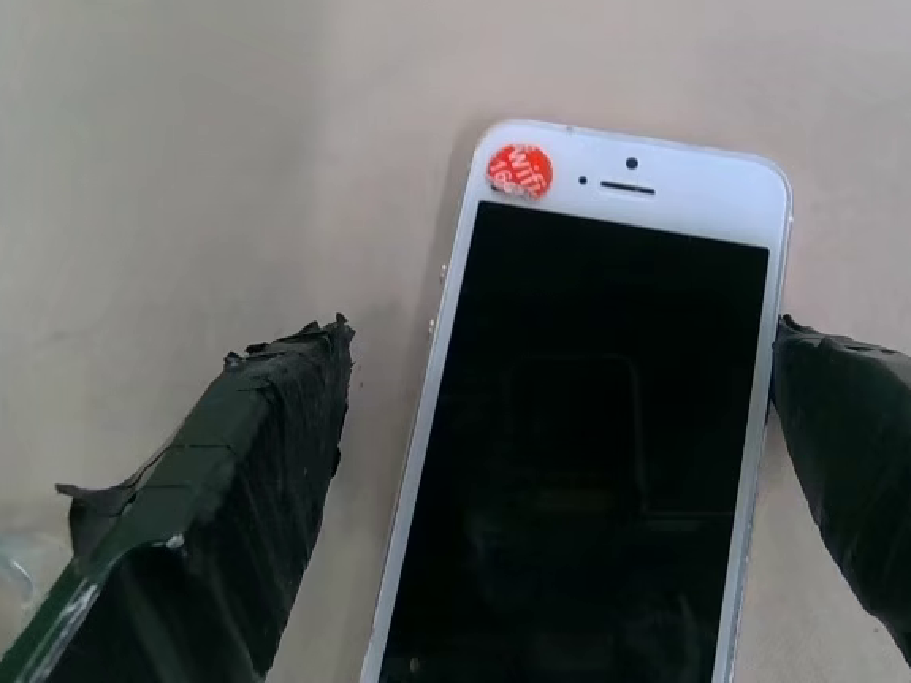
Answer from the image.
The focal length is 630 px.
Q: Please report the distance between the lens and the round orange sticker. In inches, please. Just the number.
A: 4
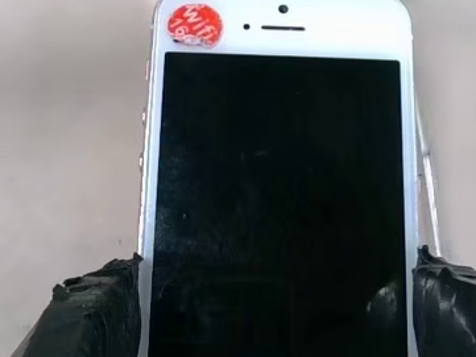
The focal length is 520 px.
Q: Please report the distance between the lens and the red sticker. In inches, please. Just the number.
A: 4
